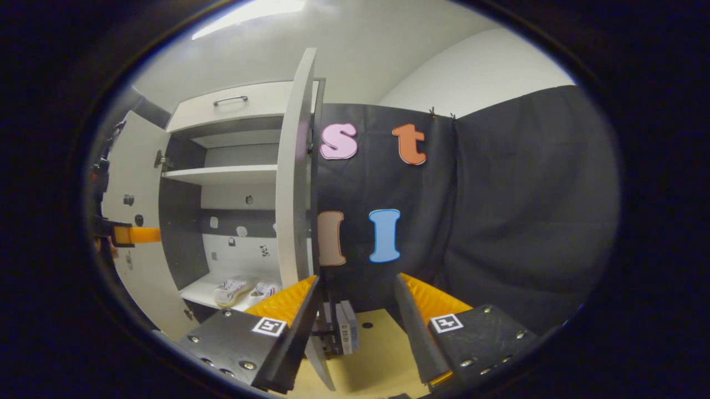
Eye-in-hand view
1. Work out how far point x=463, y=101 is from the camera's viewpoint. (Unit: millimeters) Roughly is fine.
approximately 765 mm
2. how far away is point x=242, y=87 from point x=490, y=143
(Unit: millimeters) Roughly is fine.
approximately 953 mm
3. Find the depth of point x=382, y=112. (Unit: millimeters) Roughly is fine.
approximately 836 mm
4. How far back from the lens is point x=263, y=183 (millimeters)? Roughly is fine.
approximately 575 mm
